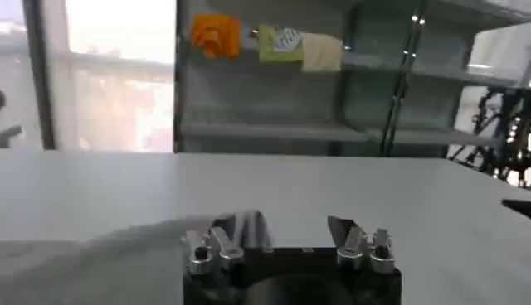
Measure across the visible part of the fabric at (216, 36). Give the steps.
Physical span ≈ 18.3 cm
Opposite edges: (192, 36), (240, 36)
Span in the image = 240 - 192 = 48 px
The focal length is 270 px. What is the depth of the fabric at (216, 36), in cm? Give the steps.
Depth = focal length * physical span / span in the image = 270 * 18.3 / 48 = 102.9 cm
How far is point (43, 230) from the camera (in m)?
0.312
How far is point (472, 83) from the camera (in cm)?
155.8
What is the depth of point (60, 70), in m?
1.474
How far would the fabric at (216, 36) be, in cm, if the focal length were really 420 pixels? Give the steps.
Depth = focal length * physical span / span in the image = 420 * 18.3 / 48 = 160.1 cm
